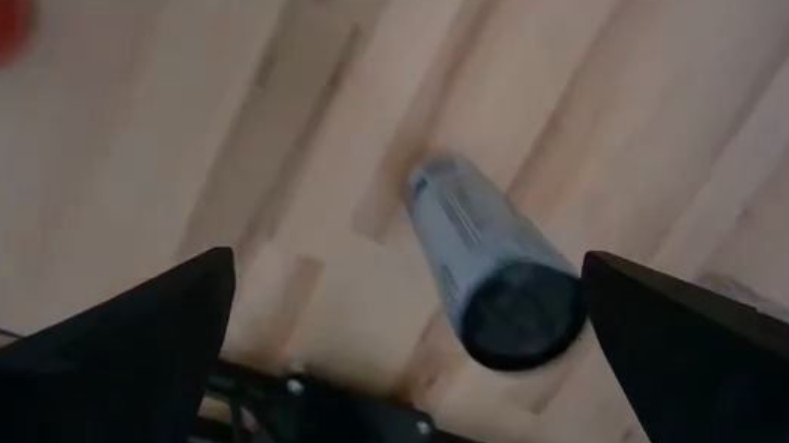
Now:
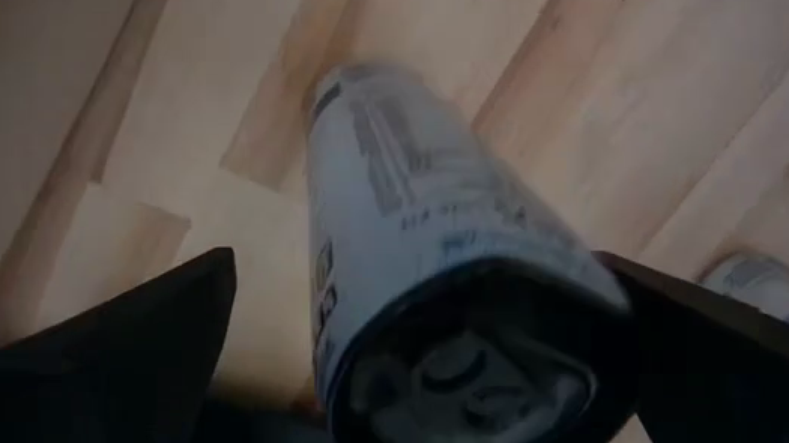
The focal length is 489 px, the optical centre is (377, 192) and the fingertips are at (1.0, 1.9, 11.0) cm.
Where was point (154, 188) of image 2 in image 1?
[304, 244]
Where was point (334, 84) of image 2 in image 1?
[422, 178]
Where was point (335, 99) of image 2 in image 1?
[425, 188]
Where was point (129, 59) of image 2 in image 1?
[297, 165]
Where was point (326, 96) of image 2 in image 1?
[419, 185]
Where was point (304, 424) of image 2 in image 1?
[391, 406]
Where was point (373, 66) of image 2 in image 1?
[444, 163]
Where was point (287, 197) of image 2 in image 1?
[388, 247]
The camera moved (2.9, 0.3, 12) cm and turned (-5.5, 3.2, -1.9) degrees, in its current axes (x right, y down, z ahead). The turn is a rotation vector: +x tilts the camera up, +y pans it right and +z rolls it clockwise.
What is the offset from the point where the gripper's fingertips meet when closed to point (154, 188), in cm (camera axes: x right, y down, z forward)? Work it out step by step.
Same point in image 1: (304, 244)
Lens distortion: small
Without the rotation = (304, 244) rotated by (5.5, -3.2, 1.9) degrees = (275, 194)
Shift in x = 275 − 154 = 121 px
Pixels from centre = 275 − 377 = -102 px
Depth = (focal length × move right − pixels from centre × move ahead) / shift = (489 × 2.9 − (-102) × 12) / 121 = (1418.1 − (-1224)) / 121 = 2642.1 / 121 = 21.8 cm
Right of the camera = (x − centre x) × depth / focal length = (154 − 377) × 21.8 / 489 = -9.9 cm
Down from the camera = (y − centre y) × depth / focal length = (188 − 192) × 21.8 / 489 = -0.2 cm
From the fingertips = (right, down, depth) − fingertips = (-9.9, -0.2, 21.8) − (1.0, 1.9, 11.0) = (-10.9, -2.1, 10.8) cm
Is that point where the fingertips would close? no
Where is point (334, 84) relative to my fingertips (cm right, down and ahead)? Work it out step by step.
Same point in image 1: (422, 178)
Lens distortion: small
Without the rotation = (422, 178) rotated by (5.5, -3.2, 1.9) degrees = (396, 132)
Shift in x = 396 − 334 = 62 px
Pixels from centre = 396 − 377 = 19 px
Depth = (focal length × move right − pixels from centre × move ahead) / shift = (489 × 2.9 − 19 × 12) / 62 = (1418.1 − 228) / 62 = 1190.1 / 62 = 19.2 cm
Right of the camera = (x − centre x) × depth / focal length = (334 − 377) × 19.2 / 489 = -1.7 cm
Down from the camera = (y − centre y) × depth / focal length = (84 − 192) × 19.2 / 489 = -4.2 cm
From the fingertips = (right, down, depth) − fingertips = (-1.7, -4.2, 19.2) − (1.0, 1.9, 11.0) = (-2.7, -6.1, 8.2) cm
Is that point where the fingertips would close? no
